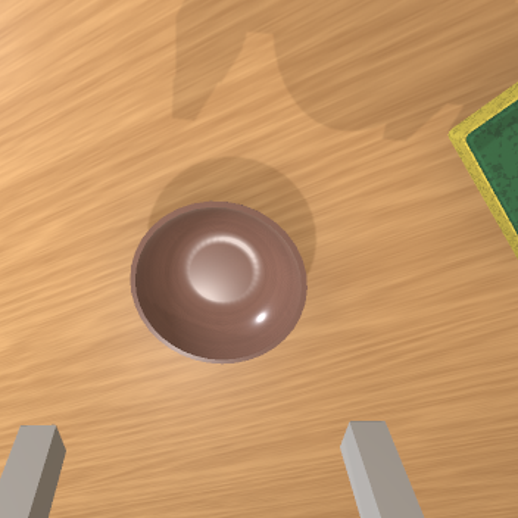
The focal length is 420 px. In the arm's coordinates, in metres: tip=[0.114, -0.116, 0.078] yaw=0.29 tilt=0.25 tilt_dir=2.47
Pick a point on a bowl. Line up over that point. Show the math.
Bowl: at (218, 283)
Spot straight below the gripper: (232, 272)
Gap right in the picture ≈ -0.009 m
Gap up in the picture ≈ -0.008 m
Picture right, in the arm's axes = (cos(yaw), sin(yaw)) = (cos(0.29), sin(0.29)) = (0.958, 0.286)
Picture up, in the arm's axes = (-sin(yaw), cos(yaw)) = (-0.286, 0.958)
Move = gap right · picture right + gap up · picture up = -0.009 · (0.958, 0.286) + (-0.008) · (-0.286, 0.958) = (-0.006, -0.010) m
New position = tip + move = (0.114, -0.116) + (-0.006, -0.010) = (0.108, -0.126) m
Length of the move = √((-0.006)² + (-0.010)²) = 0.012 m
Lined up before the move (within 0.02 m)? 0.012 < 0.02, so yes
